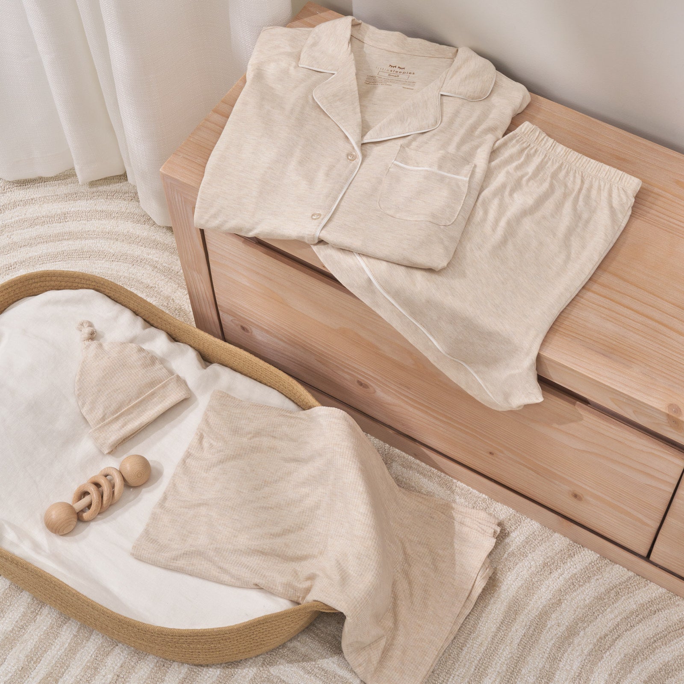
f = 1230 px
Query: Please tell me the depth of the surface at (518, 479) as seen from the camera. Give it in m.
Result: 1.659 meters, roughly.
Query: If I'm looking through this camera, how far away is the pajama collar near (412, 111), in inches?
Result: Maybe 59.7 inches.
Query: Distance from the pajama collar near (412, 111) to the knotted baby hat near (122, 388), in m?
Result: It's about 0.533 meters.
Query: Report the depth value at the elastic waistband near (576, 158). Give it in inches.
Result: That's 59.8 inches.
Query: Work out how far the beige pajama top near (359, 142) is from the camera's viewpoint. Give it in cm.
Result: The beige pajama top near (359, 142) sits about 150.1 centimeters away.
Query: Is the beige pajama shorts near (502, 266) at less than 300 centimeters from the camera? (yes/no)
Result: Yes.
